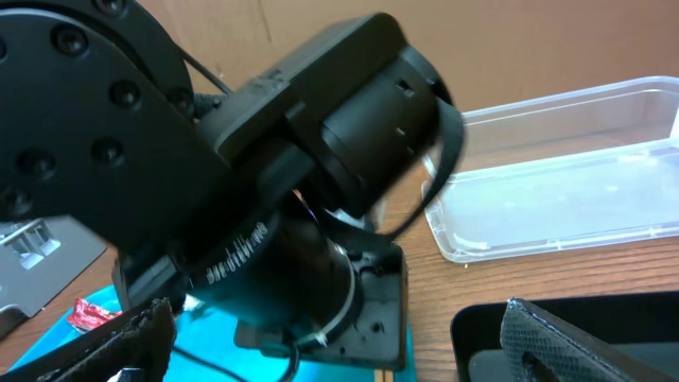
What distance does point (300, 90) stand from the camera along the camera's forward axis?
0.12 meters

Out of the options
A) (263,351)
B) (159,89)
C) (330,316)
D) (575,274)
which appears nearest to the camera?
(159,89)

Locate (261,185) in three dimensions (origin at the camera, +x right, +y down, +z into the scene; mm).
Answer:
(-26, -2, 122)

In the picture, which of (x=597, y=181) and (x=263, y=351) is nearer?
(x=263, y=351)

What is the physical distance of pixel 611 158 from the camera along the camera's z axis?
0.47 metres

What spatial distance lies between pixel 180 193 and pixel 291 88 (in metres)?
0.05

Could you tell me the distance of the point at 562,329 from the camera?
73 millimetres

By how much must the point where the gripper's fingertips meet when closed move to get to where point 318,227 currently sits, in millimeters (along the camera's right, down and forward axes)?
(-8, -18, 58)

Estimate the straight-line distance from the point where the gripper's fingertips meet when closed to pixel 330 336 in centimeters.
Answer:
9.9

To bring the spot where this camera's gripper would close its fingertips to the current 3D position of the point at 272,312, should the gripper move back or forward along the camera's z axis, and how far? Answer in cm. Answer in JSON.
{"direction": "forward", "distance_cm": 5.1}

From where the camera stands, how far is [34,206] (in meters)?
0.08

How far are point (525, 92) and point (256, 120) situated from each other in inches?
22.32

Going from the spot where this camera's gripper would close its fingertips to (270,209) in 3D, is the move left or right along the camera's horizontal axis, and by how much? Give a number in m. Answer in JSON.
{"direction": "left", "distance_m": 0.023}

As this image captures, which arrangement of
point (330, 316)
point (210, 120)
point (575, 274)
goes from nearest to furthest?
point (210, 120)
point (330, 316)
point (575, 274)

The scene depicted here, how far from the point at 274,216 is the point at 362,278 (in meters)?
0.10

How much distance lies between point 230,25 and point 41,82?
0.53m

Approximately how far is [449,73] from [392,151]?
0.48 metres

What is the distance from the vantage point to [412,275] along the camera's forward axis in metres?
0.37

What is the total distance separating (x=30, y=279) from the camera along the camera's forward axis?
0.47m

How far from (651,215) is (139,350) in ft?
1.52

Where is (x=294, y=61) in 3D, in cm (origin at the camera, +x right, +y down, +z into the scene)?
(-1.6, -5.0, 13.3)

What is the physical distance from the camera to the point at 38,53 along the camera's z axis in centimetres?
7.2

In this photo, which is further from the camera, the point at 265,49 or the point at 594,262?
the point at 265,49

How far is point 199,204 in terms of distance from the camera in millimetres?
98

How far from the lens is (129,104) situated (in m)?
0.08

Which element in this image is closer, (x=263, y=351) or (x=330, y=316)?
(x=330, y=316)

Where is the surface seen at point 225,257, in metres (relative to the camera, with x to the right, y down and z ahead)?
(-0.037, 0.023, 0.116)
